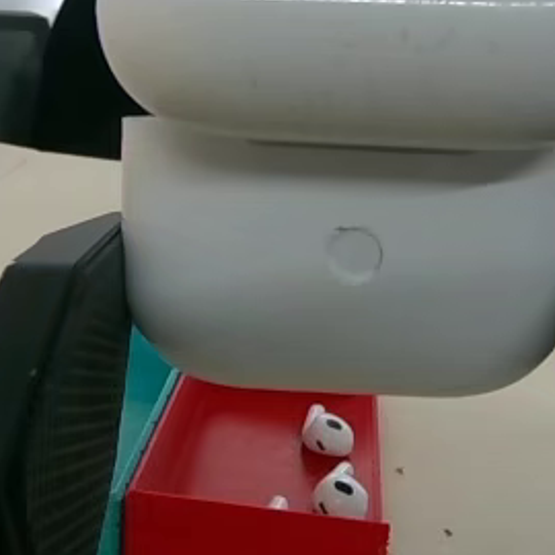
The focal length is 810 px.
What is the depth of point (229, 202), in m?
0.09
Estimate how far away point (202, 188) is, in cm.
8.6
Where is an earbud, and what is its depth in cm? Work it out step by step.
Pixel: (338, 496)
Edges: (315, 491), (366, 491)
Size in the image = 366 - 315 = 51 px
True size ≈ 1.5 cm
Depth = focal length * true size / size in the image = 810 * 1.5 / 51 = 23.8 cm
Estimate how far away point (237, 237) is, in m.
0.09
